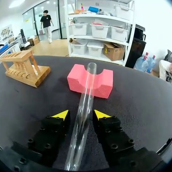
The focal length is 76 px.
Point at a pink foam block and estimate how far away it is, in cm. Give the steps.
Location: (100, 81)
Edge pixels: (67, 76), (112, 85)
Span in the image = √((112 − 67)² + (85 − 76)²) = 46 px
Actual span ≈ 7.9 cm
Distance from the camera = focal length × actual span ÷ span in the image = 76 × 7.9 ÷ 46 = 13.1 cm
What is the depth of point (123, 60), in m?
1.345
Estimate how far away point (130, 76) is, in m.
0.187
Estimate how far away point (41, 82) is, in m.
0.173
